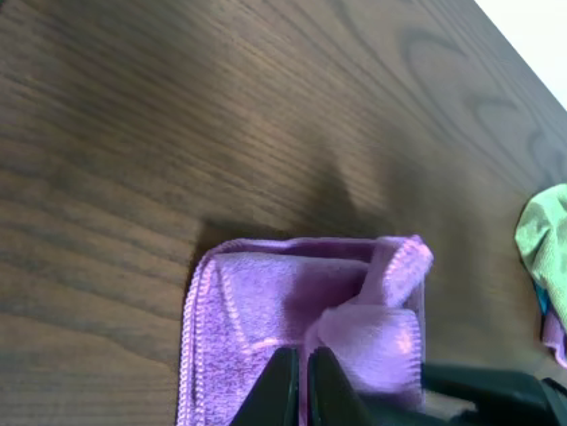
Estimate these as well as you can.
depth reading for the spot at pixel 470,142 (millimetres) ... 386
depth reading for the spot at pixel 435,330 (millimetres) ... 337
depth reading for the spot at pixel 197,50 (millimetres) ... 214
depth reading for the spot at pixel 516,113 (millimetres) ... 456
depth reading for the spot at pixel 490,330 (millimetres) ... 397
